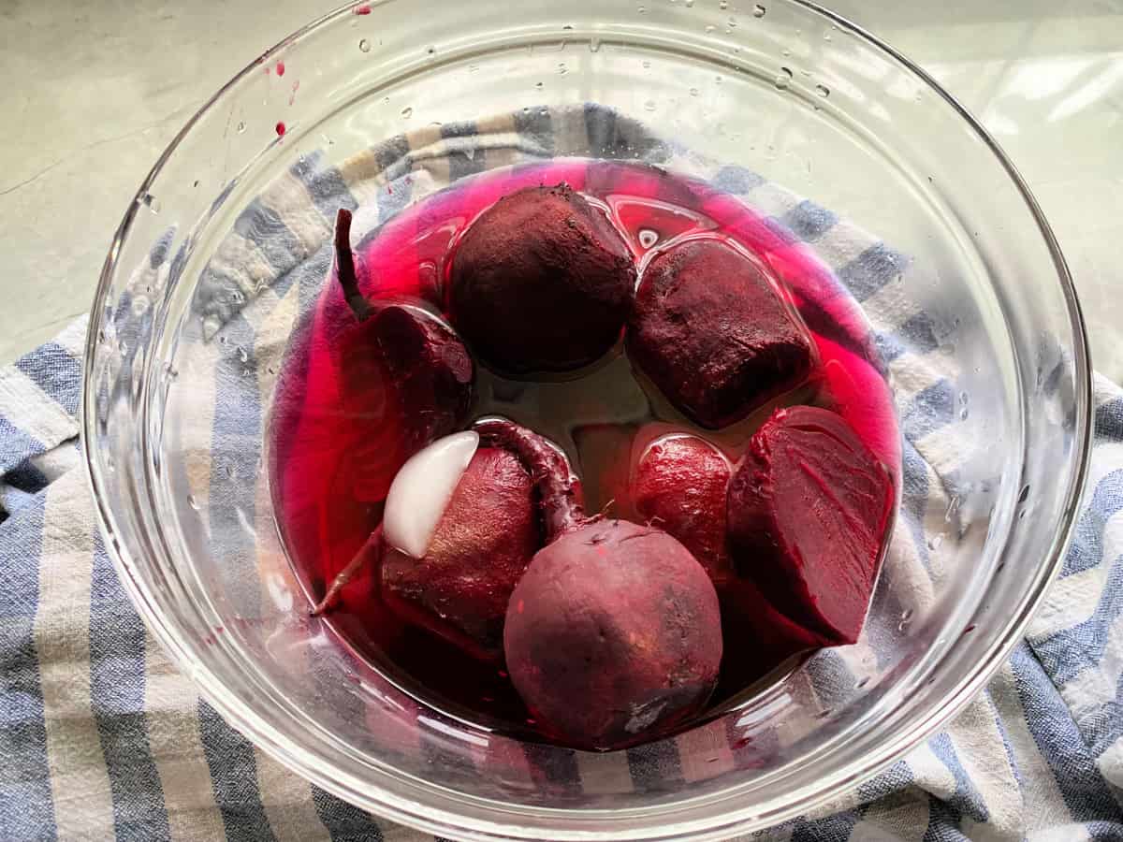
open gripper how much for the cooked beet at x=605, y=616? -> 6.1 centimetres
